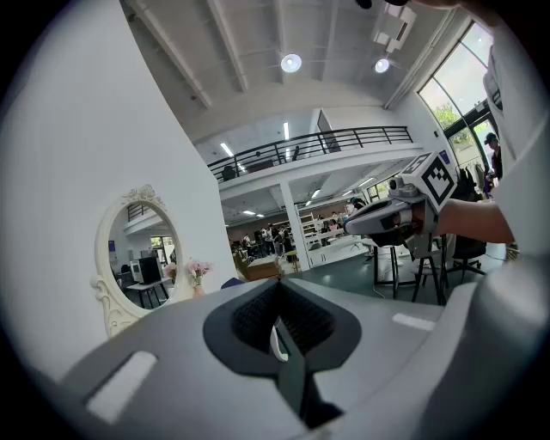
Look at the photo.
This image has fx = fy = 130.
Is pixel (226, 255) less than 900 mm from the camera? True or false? false
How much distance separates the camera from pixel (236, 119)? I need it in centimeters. 341.0
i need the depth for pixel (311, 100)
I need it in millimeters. 3247
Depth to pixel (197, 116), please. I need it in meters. 3.247
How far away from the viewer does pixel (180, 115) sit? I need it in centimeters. 311.9
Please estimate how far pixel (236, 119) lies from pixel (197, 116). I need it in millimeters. 1402
